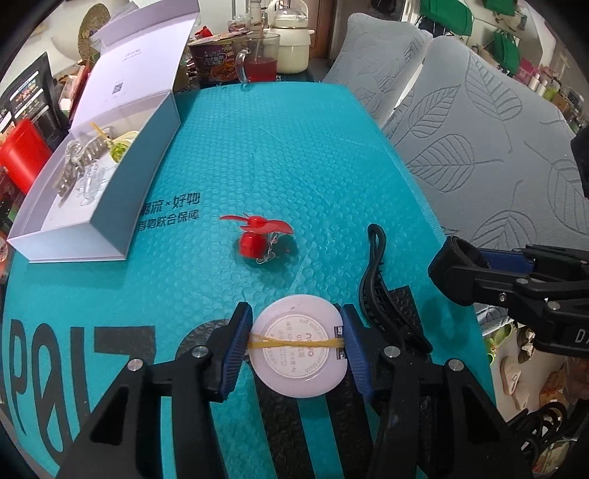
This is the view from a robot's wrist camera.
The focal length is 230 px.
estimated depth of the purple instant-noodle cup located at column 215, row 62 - 0.32 m
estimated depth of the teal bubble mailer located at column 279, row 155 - 0.23 m
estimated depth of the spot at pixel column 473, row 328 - 0.14 m
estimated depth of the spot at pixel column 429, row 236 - 0.19 m
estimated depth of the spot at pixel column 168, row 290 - 0.15 m
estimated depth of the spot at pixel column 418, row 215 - 0.20 m
